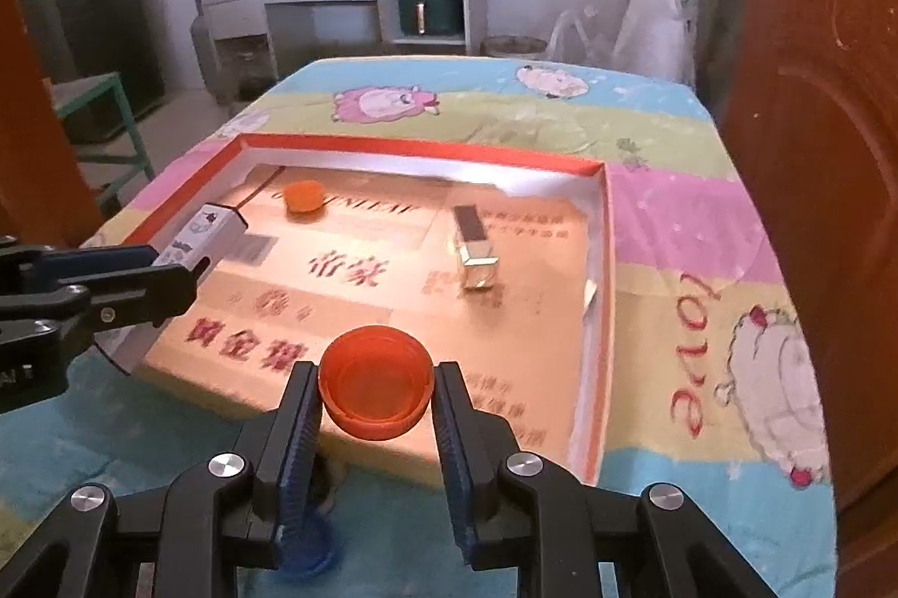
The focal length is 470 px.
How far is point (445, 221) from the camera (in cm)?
30.8
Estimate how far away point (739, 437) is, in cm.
16.5
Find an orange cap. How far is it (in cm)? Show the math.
Position in the image: (378, 376)
Edge pixels: (376, 325), (376, 440)
Size in pixels = 440 - 325 = 115 px
Actual size ~ 3.0 cm
Distance from the camera = focal length * actual size / size in pixels = 470 * 3.0 / 115 = 12.3 cm
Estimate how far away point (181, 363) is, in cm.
24.4
